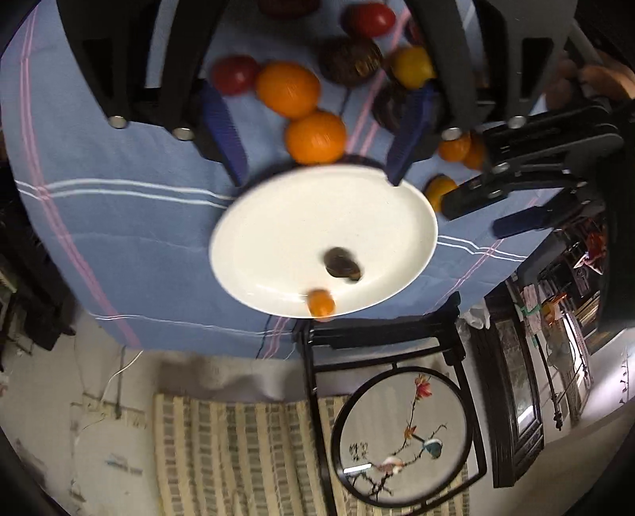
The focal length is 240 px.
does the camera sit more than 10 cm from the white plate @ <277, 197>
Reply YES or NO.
YES

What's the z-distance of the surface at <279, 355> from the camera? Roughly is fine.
56 cm

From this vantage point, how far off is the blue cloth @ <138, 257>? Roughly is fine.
25 cm

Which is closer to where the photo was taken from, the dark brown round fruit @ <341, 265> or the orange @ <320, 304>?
The dark brown round fruit

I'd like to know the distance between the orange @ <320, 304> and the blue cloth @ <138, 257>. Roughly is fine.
26 cm

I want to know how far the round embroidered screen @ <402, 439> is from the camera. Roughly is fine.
31 cm

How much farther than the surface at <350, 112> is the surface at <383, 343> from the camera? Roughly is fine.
27 cm

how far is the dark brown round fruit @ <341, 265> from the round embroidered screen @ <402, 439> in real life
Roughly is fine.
35 cm

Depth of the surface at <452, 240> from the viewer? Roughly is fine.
32 cm

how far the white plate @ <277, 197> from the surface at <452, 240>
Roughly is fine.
26 cm

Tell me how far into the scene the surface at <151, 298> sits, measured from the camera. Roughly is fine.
33 cm

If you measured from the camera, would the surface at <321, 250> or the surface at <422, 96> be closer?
The surface at <422, 96>

